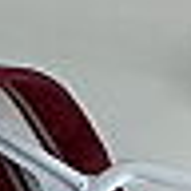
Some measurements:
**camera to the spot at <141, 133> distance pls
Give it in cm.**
22.6 centimetres from the camera.

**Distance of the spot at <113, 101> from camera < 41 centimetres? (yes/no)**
yes

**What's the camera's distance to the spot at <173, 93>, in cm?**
23.3 centimetres, roughly.

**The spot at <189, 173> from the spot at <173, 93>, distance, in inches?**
Somewhere around 2.1 inches.

